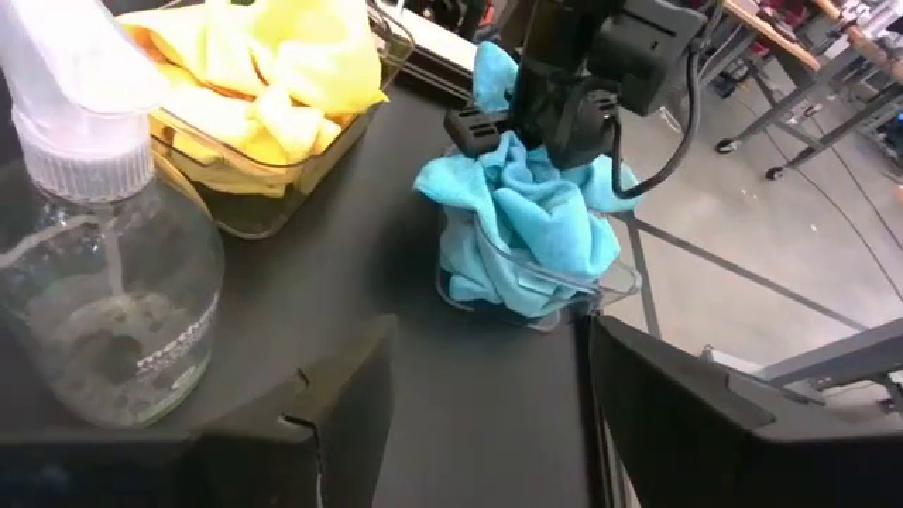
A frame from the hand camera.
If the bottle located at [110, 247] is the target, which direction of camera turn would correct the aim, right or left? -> left
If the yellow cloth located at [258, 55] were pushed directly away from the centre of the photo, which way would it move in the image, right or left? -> left
